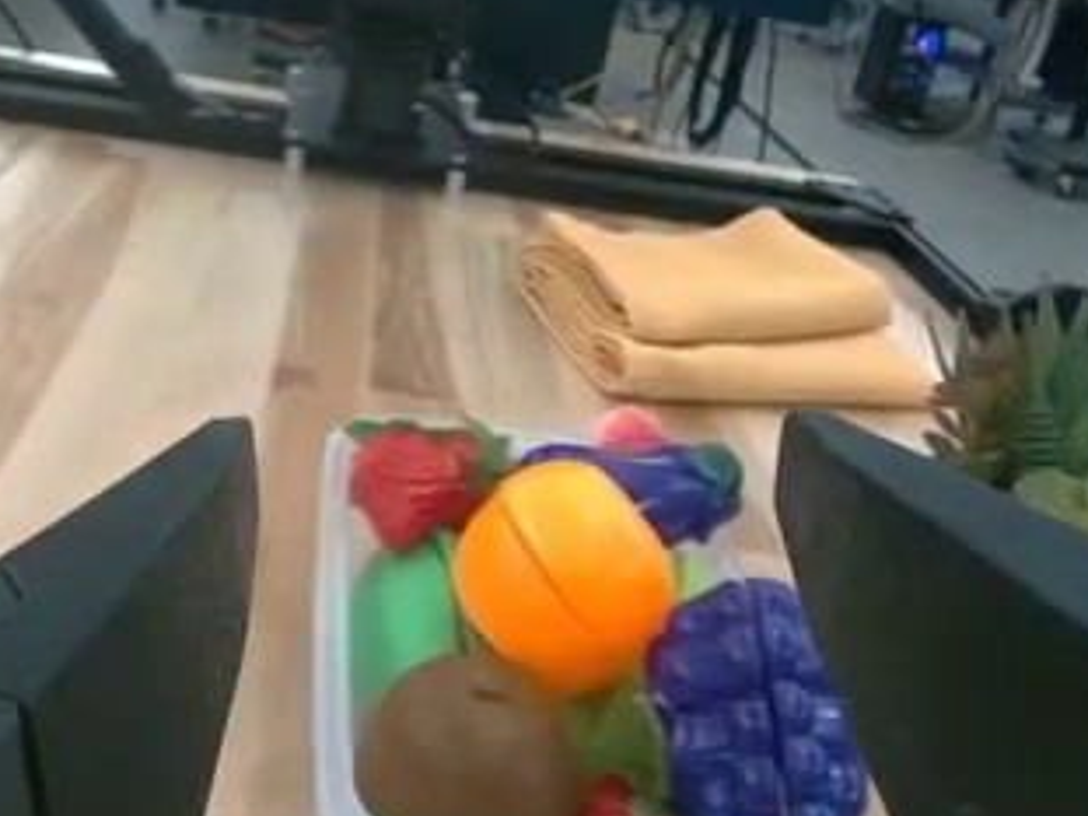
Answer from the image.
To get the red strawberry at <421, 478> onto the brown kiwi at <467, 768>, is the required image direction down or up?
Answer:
down
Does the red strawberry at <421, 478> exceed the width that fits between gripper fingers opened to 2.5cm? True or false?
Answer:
true
